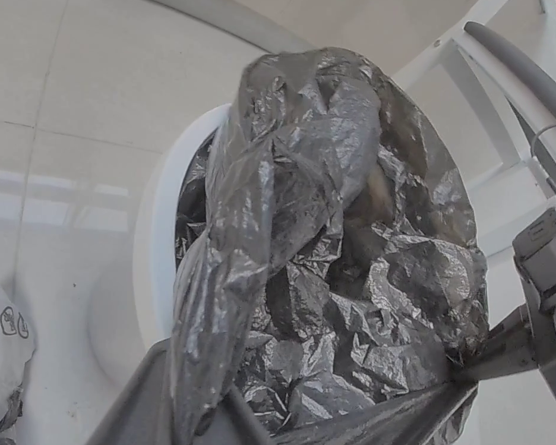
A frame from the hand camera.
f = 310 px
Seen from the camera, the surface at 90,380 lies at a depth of 0.258 m.
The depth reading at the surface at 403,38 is 0.863 m.
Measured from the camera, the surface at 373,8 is 0.730 m away.
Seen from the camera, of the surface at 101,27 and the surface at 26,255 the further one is the surface at 101,27.
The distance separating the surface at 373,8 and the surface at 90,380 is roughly 0.983 m.
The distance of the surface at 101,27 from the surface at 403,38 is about 0.859 m.
